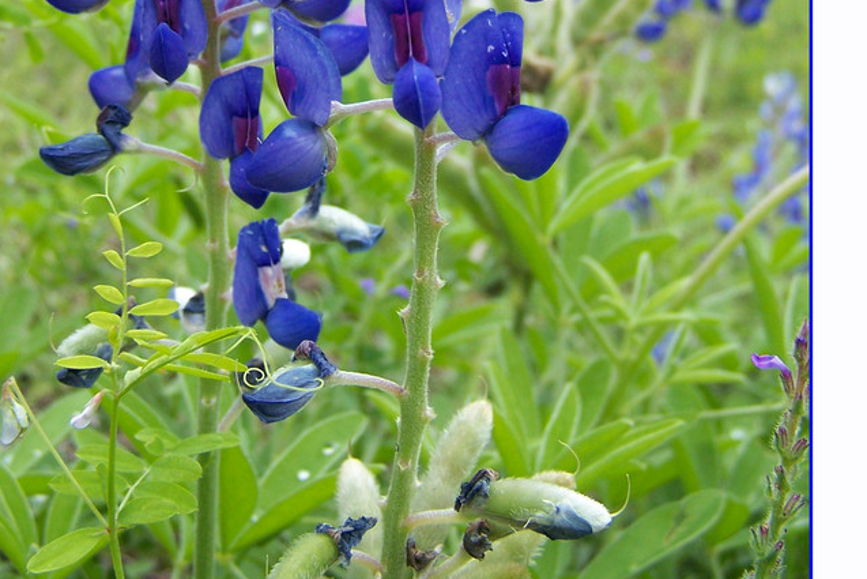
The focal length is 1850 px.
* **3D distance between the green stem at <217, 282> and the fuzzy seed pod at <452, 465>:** 3.5 cm.
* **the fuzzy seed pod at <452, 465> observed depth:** 21.1 cm.
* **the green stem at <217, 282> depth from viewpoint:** 22.0 cm.
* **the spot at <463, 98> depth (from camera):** 19.8 cm.
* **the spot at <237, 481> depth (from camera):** 23.1 cm.
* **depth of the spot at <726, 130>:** 45.9 cm.
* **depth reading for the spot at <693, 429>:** 26.8 cm.
